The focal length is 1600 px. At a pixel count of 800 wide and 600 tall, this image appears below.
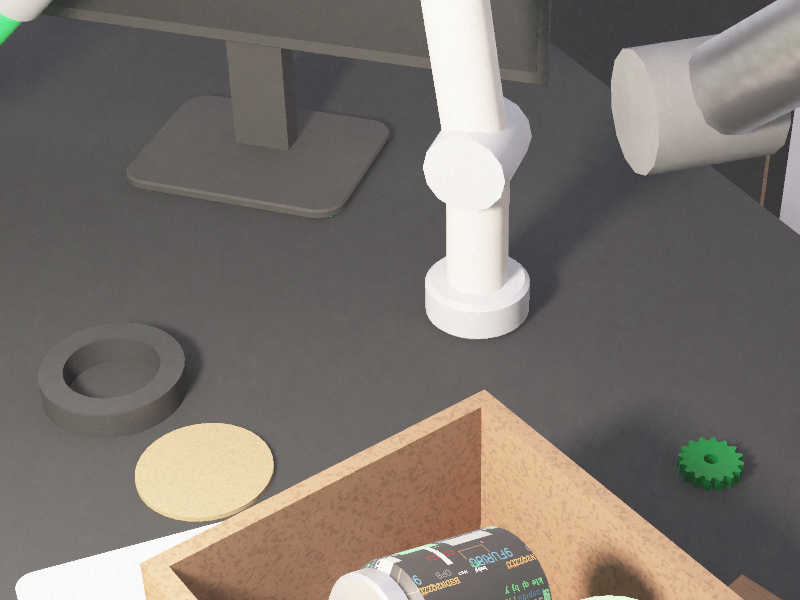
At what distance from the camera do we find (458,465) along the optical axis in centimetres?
106.4

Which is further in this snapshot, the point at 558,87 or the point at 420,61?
the point at 558,87

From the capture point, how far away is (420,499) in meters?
1.057

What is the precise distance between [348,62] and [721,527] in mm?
751

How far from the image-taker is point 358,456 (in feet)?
3.322

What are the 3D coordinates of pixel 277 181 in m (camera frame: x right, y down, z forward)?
(-0.114, -0.110, 1.484)

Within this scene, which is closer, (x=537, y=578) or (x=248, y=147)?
(x=537, y=578)

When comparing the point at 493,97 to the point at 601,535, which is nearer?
the point at 601,535

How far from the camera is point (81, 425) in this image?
1211 millimetres

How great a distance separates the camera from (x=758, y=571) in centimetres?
108.9

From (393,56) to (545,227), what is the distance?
204 mm

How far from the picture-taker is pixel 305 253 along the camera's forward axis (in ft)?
4.614

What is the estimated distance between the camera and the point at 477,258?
127.1 centimetres

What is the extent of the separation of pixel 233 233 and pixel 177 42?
382 mm

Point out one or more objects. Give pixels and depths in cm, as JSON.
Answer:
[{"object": "gear", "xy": [710, 464], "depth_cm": 116.0}]

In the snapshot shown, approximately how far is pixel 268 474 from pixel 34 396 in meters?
0.216

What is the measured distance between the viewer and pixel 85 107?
1.624 metres

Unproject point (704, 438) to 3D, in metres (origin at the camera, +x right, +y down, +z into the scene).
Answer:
(0.228, 0.104, 1.199)
